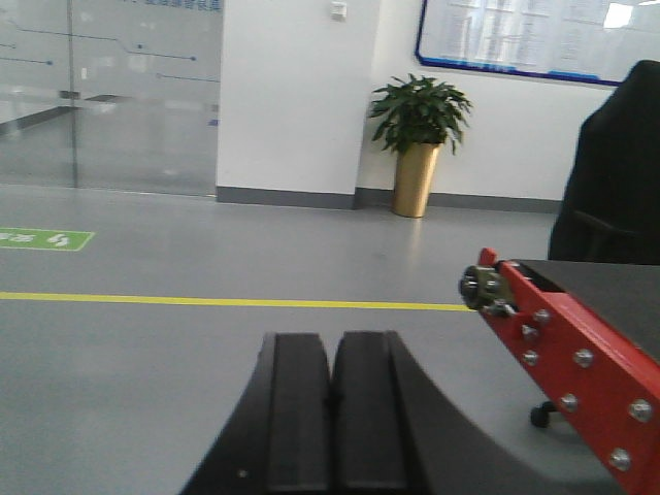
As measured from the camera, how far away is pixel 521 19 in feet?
11.332

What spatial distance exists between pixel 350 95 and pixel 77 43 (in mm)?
1656

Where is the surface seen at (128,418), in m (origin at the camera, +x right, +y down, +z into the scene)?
(-0.556, 0.514, 1.411)

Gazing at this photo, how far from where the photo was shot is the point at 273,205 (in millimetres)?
3437

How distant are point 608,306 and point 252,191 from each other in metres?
2.922

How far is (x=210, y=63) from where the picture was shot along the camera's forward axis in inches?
123.75

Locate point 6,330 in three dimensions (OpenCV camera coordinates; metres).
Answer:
(-1.100, 0.338, 1.743)

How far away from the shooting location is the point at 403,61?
3.458m

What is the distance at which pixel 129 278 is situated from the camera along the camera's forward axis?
220.5 centimetres

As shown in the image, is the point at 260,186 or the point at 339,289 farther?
the point at 260,186

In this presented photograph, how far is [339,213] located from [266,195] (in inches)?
19.96

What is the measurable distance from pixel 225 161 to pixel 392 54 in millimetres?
1326

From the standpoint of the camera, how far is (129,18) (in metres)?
3.031

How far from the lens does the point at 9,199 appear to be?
298.6 centimetres

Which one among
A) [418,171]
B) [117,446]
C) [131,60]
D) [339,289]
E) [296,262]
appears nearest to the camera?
[117,446]

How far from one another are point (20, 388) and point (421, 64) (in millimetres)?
2958

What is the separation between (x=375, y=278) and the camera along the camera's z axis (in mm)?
2478

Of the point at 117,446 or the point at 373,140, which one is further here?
the point at 373,140

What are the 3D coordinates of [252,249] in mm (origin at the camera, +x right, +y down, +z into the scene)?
(-413, 95, 2670)

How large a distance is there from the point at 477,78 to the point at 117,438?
3.153 metres

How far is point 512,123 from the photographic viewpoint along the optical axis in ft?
12.105

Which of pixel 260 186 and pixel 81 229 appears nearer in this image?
pixel 81 229

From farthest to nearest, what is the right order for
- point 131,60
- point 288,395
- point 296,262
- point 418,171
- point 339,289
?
point 418,171 → point 131,60 → point 296,262 → point 339,289 → point 288,395
